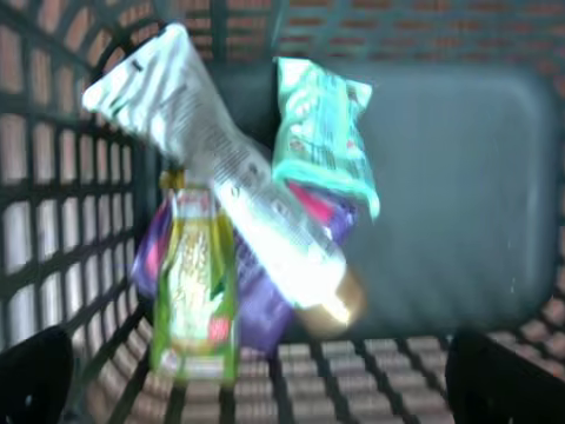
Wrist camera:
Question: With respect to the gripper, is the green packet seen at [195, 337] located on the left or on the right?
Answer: Left

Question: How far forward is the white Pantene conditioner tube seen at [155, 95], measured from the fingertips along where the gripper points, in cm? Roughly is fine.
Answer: Approximately 21cm

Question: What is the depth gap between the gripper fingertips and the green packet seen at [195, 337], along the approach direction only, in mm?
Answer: Approximately 140mm

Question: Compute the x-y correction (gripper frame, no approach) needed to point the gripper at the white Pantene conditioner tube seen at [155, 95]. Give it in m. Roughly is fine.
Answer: Left 0.07m, then up 0.03m

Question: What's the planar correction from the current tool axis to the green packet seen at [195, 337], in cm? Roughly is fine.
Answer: Left 4cm, then down 13cm

